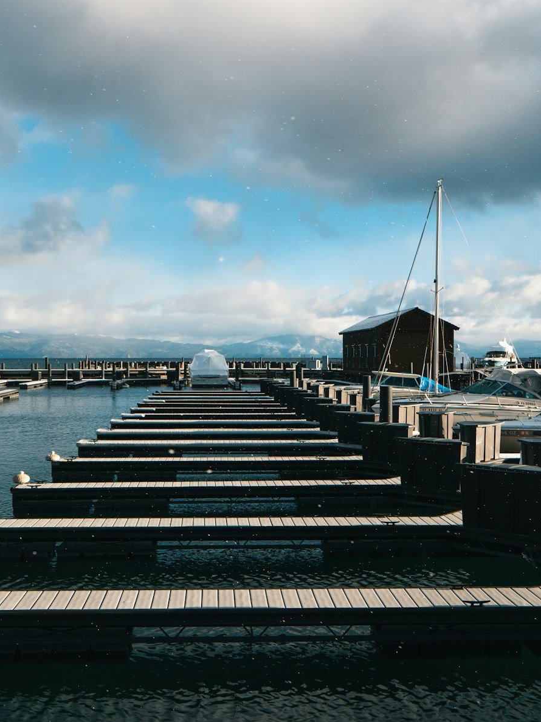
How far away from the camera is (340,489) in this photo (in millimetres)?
16109

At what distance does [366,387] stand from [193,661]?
19333mm

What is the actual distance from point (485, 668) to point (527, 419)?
13.1m

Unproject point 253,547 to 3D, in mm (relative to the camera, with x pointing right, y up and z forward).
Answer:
(-388, -4117, 13351)

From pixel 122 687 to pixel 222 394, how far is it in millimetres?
35151

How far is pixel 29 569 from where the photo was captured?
12274mm

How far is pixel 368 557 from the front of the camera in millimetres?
13128

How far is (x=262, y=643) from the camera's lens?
8.94m

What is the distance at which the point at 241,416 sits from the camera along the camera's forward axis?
30.5 meters

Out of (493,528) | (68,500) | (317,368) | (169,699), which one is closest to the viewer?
(169,699)

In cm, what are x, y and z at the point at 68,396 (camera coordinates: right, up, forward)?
(-1849, -326, 5461)

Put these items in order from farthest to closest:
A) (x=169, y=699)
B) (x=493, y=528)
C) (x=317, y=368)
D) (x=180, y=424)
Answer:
(x=317, y=368) → (x=180, y=424) → (x=493, y=528) → (x=169, y=699)

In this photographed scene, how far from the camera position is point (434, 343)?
108 feet

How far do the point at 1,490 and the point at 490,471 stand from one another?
1439 centimetres

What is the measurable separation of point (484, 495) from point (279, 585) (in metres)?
4.49

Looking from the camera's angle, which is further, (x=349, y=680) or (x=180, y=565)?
(x=180, y=565)

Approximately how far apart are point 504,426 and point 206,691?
13.1 meters

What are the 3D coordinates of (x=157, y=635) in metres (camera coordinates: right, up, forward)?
(-1.68, -4.09, 8.97)

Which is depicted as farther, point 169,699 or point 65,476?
point 65,476

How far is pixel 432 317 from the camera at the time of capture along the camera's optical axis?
55383 millimetres

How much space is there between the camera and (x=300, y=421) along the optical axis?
28144mm

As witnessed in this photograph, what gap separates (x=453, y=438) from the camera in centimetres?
2125

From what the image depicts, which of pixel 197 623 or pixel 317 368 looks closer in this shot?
pixel 197 623
